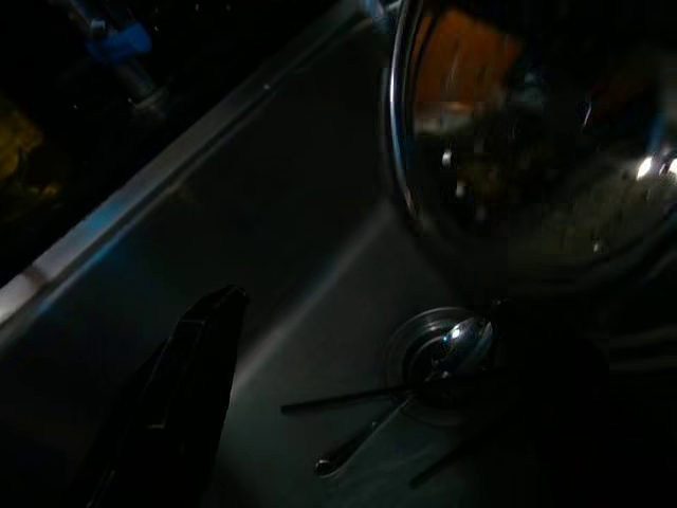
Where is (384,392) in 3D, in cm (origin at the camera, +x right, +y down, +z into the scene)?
(3.6, 12.2, 36.3)

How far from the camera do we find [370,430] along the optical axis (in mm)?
349

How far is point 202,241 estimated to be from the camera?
34.6 cm

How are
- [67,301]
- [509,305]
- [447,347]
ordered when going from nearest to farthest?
[509,305] → [67,301] → [447,347]

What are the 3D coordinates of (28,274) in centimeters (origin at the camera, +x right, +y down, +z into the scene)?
(-22.3, 1.8, 29.6)

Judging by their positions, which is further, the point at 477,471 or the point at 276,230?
the point at 276,230

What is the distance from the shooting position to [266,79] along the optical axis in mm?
354

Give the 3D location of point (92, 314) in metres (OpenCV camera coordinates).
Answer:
(-0.184, 0.048, 0.309)

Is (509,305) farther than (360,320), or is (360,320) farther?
(360,320)

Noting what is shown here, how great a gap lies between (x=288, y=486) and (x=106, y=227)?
24.6 centimetres

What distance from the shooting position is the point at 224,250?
0.360m

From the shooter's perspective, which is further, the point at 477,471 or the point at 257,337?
the point at 257,337

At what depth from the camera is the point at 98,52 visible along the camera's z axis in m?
0.307

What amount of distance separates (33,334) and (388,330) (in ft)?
0.905

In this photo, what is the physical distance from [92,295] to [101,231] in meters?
0.048

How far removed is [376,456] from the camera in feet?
1.105

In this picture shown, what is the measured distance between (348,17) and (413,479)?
392 mm

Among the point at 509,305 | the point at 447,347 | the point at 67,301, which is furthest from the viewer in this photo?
the point at 447,347

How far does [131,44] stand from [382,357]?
0.312 meters

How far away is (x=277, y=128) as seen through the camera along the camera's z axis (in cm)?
36.0

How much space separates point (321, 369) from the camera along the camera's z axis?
1.259 feet

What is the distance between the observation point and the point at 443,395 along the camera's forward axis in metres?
0.351

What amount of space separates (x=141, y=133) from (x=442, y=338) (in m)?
0.302
